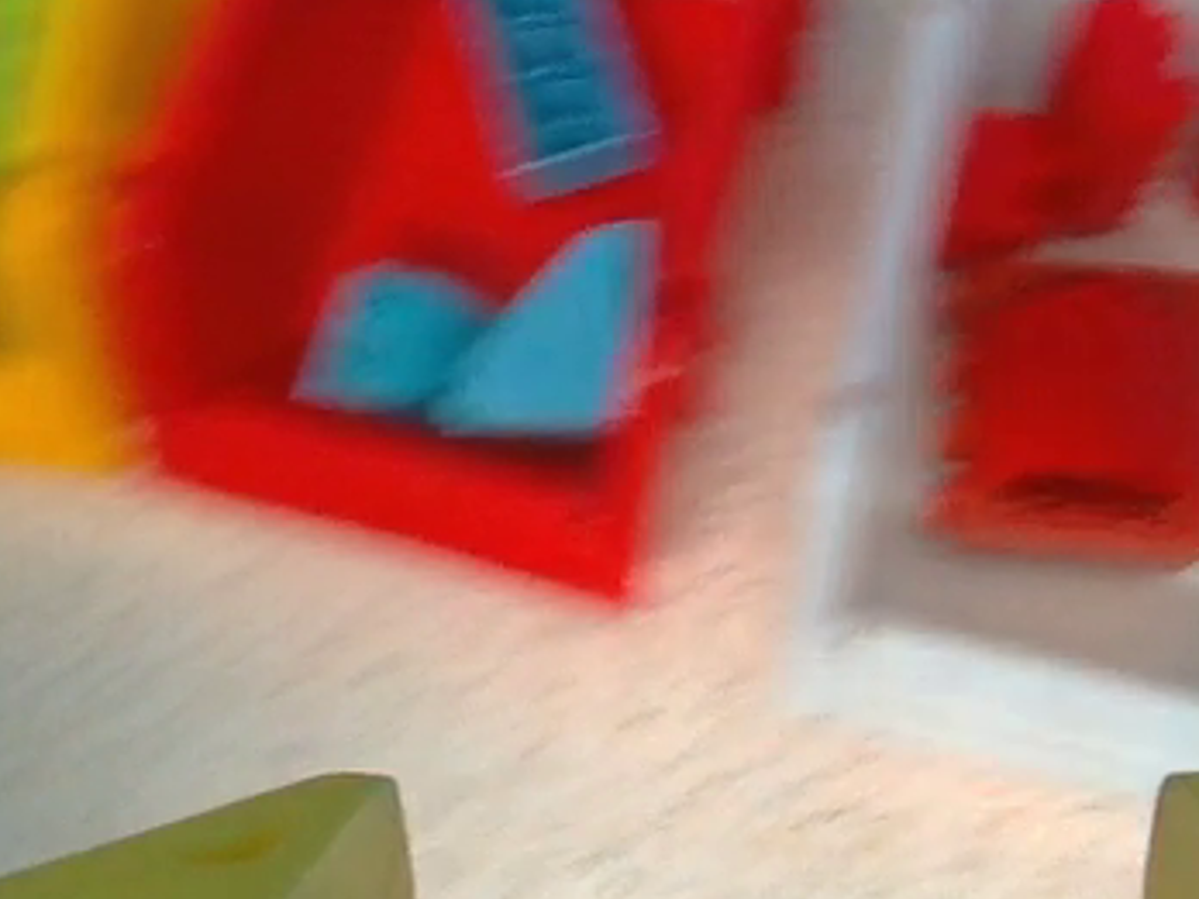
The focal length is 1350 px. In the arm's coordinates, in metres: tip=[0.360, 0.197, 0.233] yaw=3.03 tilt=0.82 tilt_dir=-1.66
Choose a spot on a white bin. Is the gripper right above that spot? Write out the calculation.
White bin: pixel (1097, 704)
Spot straight below the gripper: (800, 847)
Offset right in the picture ≈ 0.059 m
Offset up in the picture ≈ 0.026 m
Picture right, in the arm's axes = (cos(yaw), sin(yaw)) = (cos(3.03), sin(3.03)) = (-0.994, 0.111)
Picture up, in the arm's axes = (-sin(yaw), cos(yaw)) = (-0.111, -0.994)
Move = offset right × picture right + offset up × picture up = 0.059 × (-0.994, 0.111) + 0.026 × (-0.111, -0.994) = (-0.062, -0.019) m
New position = tip + move = (0.360, 0.197) + (-0.062, -0.019) = (0.298, 0.178) m
Length of the move = √((-0.062)² + (-0.019)²) = 0.065 m
Lined up (within 0.02 m)? 0.065 ≥ 0.02, so no
